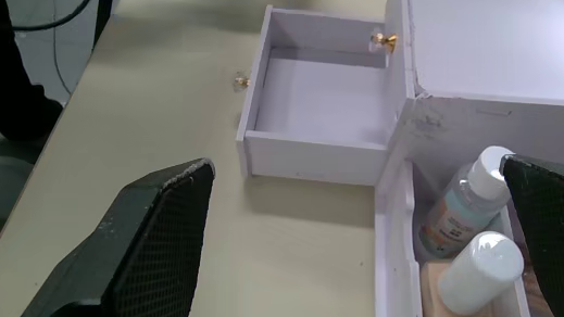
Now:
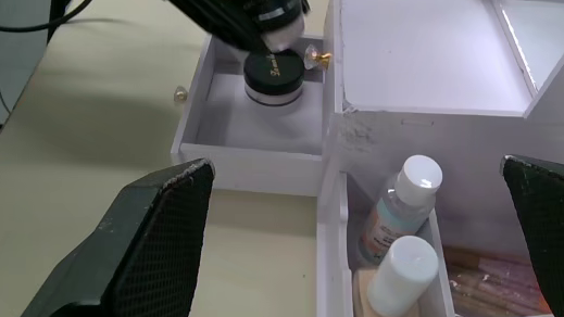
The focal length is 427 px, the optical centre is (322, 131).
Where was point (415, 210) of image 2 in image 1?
[489, 202]
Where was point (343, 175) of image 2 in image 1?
[409, 163]
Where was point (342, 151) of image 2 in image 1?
[410, 139]
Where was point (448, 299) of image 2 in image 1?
[522, 299]
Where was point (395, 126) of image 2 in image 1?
[469, 115]
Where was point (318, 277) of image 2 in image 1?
[378, 267]
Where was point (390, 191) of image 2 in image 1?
[462, 182]
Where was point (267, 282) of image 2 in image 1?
[326, 269]
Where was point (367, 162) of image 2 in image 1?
[435, 151]
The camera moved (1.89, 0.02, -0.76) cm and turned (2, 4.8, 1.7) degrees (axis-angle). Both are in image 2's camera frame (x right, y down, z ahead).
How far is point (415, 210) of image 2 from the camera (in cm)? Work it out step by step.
In image 1: (489, 202)
Lens distortion: small
Corrected for the turn = (489, 202) rotated by (-2, -4.8, -1.7) degrees = (452, 211)
Shift in x = 452 − 415 = 37 px
Pixels from centre = 452 − 322 = 130 px
Depth = (focal length × move right − pixels from centre × move ahead) ÷ shift = (427 × 1.89 − 130 × (-0.76)) ÷ 37 = (807.03 − (-98.8)) ÷ 37 = 905.83 ÷ 37 = 24.5 cm
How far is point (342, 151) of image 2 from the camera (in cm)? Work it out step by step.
In image 1: (410, 139)
Lens distortion: small
Corrected for the turn = (410, 139) rotated by (-2, -4.8, -1.7) degrees = (374, 152)
Shift in x = 374 − 342 = 32 px
Pixels from centre = 374 − 322 = 52 px
Depth = (focal length × move right − pixels from centre × move ahead) ÷ shift = (427 × 1.89 − 52 × (-0.76)) ÷ 32 = (807.03 − (-39.52)) ÷ 32 = 846.55 ÷ 32 = 26.5 cm
